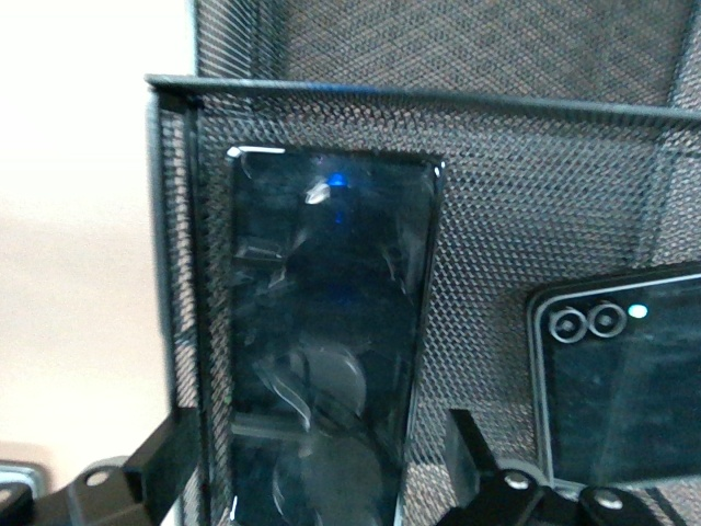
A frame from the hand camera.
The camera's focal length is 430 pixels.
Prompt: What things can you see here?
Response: I can see two dark phones in a black mesh tray, a pale surface on the left, and parts of a black gripper at the bottom.

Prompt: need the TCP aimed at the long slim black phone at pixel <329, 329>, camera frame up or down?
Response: Up

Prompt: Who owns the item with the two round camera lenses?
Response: The photo can't tell me who owns it.

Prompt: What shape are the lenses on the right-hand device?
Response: Round, like small rings.

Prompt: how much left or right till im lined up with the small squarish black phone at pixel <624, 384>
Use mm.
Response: Right: 123 millimetres

